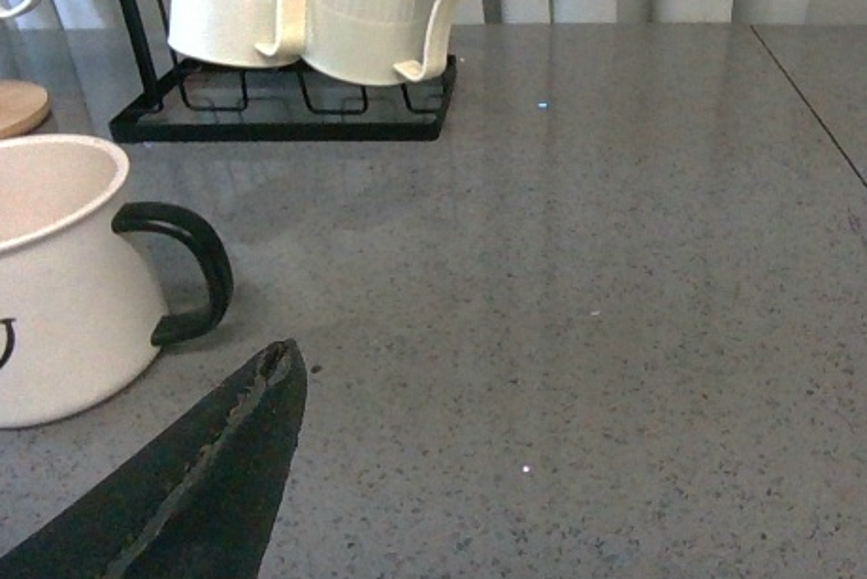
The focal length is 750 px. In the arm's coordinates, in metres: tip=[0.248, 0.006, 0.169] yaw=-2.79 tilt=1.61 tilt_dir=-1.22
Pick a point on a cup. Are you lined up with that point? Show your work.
Cup: pixel (44, 310)
Going straight down, the gripper lands: below the picture
Error right in the picture ≈ -0.184 m
Error up in the picture ≈ 0.137 m
Picture right, in the arm's axes = (cos(yaw), sin(yaw)) = (cos(-2.79), sin(-2.79)) = (-0.939, -0.344)
Picture up, in the arm's axes = (-sin(yaw), cos(yaw)) = (0.344, -0.939)
Move = error right · picture right + error up · picture up = -0.184 · (-0.939, -0.344) + 0.137 · (0.344, -0.939) = (0.220, -0.065) m
Goal = tip + move = (0.248, 0.006) + (0.220, -0.065) = (0.468, -0.059) m
Length of the move = √(0.220² + (-0.065)²) = 0.229 m
Lined up (within 0.02 m)? 0.229 ≥ 0.02, so no
